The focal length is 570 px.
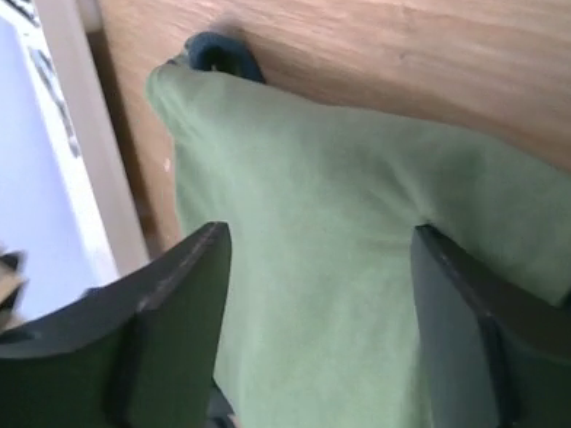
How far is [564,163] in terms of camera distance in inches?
4.64

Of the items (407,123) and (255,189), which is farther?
(255,189)

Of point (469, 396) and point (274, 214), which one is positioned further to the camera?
point (274, 214)

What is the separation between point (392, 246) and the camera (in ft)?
0.518

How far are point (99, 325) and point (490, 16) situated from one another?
0.330 ft

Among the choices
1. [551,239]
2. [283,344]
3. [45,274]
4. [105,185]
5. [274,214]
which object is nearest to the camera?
[551,239]

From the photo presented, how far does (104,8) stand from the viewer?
455 mm

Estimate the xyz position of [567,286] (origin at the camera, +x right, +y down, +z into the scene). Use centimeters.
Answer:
(5.7, 1.4, 11.2)

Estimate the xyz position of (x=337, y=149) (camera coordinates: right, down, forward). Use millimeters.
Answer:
(15, -18, 160)

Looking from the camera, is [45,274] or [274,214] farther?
[45,274]

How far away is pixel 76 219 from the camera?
0.841m

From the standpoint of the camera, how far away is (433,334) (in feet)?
0.399

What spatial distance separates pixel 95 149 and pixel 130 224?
80mm

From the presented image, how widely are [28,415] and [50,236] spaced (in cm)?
84.4

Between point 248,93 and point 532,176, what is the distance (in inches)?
4.22

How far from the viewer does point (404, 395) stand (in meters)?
0.164

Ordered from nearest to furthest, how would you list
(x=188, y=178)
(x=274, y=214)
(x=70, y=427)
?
(x=70, y=427) → (x=274, y=214) → (x=188, y=178)

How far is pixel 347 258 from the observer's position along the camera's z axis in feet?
0.571

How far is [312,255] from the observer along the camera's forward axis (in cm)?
18.8

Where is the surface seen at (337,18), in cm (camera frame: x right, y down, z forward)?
(1.6, -6.2, 17.4)

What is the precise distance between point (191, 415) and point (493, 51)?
10.1 cm

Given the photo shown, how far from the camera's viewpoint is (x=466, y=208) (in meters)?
0.130
